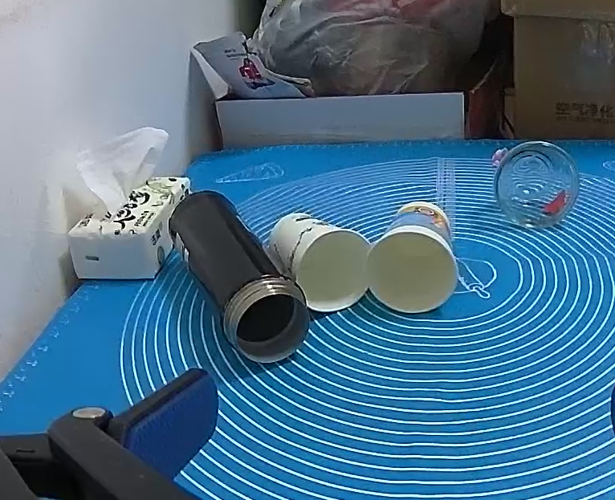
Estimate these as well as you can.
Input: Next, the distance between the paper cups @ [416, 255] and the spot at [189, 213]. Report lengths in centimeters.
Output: Approx. 21 cm.
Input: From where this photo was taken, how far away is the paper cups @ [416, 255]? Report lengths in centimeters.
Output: Approx. 45 cm.
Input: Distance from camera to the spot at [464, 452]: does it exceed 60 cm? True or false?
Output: False.
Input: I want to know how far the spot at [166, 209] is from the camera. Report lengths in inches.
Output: Approx. 24 in.
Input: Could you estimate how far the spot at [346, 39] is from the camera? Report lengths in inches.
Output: Approx. 33 in.
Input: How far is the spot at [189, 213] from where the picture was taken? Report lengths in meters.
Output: Approx. 0.54 m.
